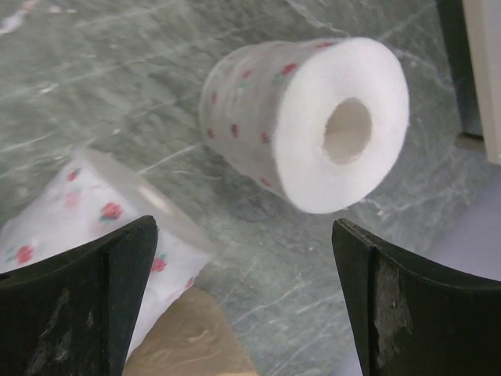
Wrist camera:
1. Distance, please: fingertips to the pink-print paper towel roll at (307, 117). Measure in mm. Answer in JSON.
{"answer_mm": 64}
